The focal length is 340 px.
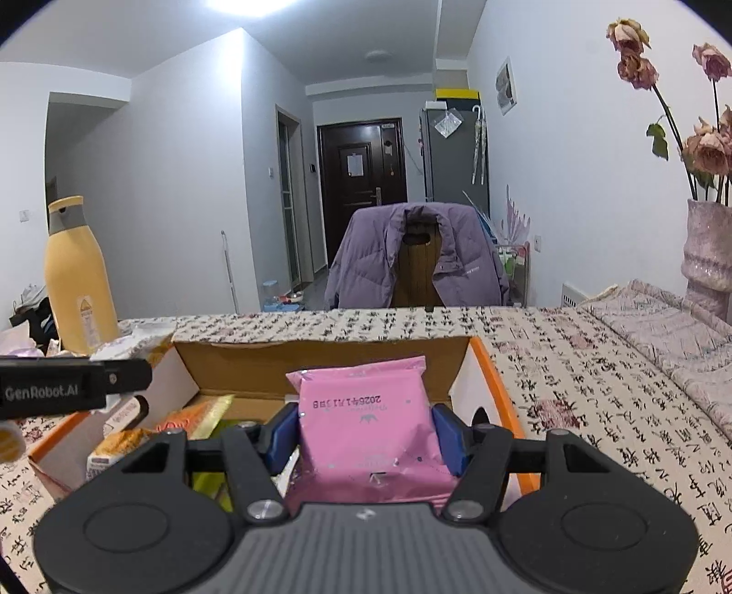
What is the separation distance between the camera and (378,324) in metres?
0.551

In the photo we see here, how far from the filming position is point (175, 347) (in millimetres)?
344

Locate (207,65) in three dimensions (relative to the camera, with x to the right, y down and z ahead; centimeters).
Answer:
(-139.4, -231.9, 204.4)

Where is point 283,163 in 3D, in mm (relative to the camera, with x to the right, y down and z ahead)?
(-924, -1849, 3361)

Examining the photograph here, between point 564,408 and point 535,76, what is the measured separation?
5.786ft

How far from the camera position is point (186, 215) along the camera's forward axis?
100.95 inches

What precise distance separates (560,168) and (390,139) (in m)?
3.494

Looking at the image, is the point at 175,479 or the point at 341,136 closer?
the point at 175,479

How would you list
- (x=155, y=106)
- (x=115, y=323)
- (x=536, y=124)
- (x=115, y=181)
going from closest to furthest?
(x=115, y=323)
(x=536, y=124)
(x=155, y=106)
(x=115, y=181)

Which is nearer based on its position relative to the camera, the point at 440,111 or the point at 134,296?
the point at 440,111

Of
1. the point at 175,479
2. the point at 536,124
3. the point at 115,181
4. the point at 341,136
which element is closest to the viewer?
the point at 175,479

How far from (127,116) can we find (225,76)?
1184 millimetres

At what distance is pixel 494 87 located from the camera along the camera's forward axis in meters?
1.933

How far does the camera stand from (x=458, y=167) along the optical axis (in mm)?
2634

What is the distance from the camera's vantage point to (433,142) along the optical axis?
2581 millimetres

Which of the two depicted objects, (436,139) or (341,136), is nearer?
(436,139)

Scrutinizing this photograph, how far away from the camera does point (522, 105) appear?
1.490m

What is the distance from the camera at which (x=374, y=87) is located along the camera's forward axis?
369.3cm

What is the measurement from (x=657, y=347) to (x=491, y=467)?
465mm

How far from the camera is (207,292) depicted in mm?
2804

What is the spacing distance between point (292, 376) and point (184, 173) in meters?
3.085

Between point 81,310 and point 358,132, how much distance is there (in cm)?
454.9

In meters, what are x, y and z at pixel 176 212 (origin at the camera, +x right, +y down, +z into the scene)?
(-1.697, -1.051, 2.560)
